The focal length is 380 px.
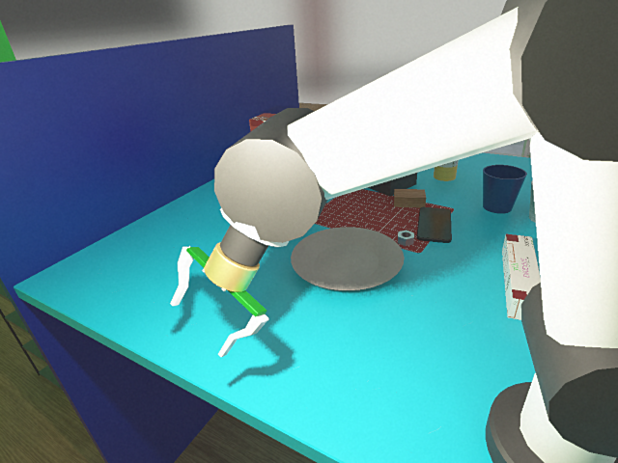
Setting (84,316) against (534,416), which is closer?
(534,416)

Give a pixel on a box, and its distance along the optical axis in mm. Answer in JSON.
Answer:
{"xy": [519, 271], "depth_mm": 631}

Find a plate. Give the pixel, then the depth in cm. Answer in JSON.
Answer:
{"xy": [347, 258], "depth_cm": 75.5}

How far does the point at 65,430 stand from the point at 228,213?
1509mm

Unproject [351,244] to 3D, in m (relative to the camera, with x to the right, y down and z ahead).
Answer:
(0.087, 0.027, 0.800)

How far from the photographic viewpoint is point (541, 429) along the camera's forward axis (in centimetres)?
37.1

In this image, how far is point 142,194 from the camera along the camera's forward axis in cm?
96.3

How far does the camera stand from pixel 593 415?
0.30 m

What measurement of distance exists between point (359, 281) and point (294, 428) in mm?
290

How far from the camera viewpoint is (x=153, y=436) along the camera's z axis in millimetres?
1176

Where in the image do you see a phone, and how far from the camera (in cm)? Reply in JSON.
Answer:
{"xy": [435, 225], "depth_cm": 83.8}

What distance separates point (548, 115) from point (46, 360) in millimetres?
1018

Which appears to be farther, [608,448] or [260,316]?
[260,316]

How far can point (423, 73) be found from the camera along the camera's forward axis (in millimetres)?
265

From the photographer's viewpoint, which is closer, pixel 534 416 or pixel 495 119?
pixel 495 119

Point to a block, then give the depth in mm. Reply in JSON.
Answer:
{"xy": [409, 198], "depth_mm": 922}

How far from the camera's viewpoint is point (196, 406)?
1.33 m

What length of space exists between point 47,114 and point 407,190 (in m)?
0.79

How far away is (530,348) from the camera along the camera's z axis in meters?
0.37

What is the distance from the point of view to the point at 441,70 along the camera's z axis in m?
0.26

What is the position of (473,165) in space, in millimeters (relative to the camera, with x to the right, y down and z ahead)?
(488, -196, 1141)
